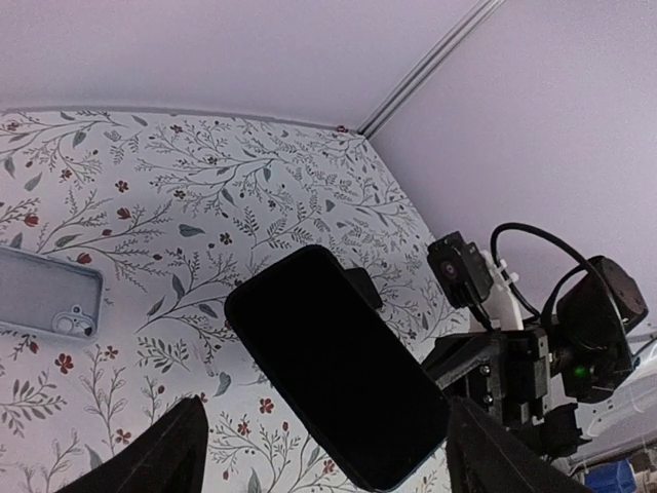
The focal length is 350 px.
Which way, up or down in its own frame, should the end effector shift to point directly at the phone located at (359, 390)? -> You'd move down.
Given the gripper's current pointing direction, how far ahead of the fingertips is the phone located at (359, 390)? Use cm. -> It's 7.0 cm.
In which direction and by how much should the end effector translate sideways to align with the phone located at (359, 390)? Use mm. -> 19 mm to the right, roughly.
